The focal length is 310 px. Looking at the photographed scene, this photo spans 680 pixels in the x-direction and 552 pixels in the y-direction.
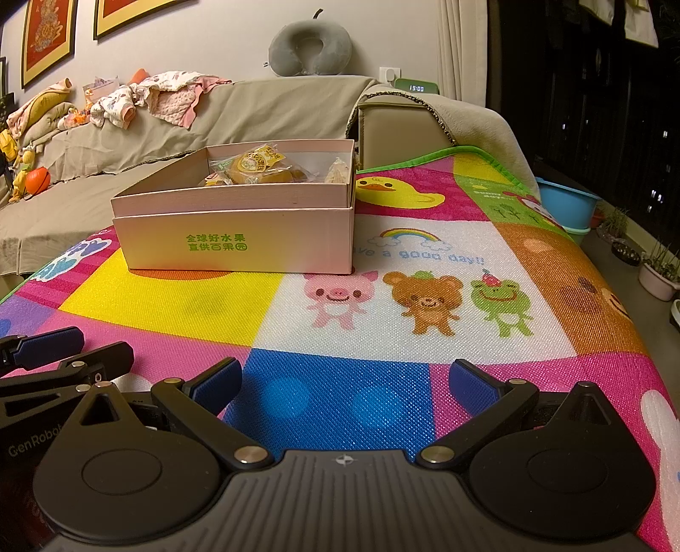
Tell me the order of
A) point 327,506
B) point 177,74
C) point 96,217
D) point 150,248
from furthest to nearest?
point 177,74, point 96,217, point 150,248, point 327,506

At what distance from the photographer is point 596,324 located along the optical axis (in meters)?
0.17

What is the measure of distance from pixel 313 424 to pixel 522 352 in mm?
125

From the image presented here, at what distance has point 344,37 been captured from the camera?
0.95 m

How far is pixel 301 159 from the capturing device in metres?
0.37

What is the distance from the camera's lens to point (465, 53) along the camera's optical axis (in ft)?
2.17

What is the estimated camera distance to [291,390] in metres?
0.15

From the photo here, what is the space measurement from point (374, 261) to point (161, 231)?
0.17m

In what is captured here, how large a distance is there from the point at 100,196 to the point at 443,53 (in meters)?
1.11

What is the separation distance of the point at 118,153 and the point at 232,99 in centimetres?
61.9

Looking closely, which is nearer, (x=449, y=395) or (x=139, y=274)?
(x=449, y=395)

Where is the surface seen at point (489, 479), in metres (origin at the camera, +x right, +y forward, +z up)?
(0.026, 0.045, -0.035)

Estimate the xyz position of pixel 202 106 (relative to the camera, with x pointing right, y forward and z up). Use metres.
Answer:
(-0.539, 0.977, 0.676)

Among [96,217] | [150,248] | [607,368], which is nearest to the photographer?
[607,368]

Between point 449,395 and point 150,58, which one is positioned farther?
point 150,58

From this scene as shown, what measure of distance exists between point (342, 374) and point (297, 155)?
0.995ft

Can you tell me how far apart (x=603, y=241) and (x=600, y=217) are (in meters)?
0.29

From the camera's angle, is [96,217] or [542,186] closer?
[96,217]

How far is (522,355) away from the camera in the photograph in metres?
0.16

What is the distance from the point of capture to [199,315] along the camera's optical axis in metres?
0.19

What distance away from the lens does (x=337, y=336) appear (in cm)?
18.0

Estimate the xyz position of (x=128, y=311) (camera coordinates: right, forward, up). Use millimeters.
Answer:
(-156, 191, -20)

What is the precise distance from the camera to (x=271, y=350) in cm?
17.0
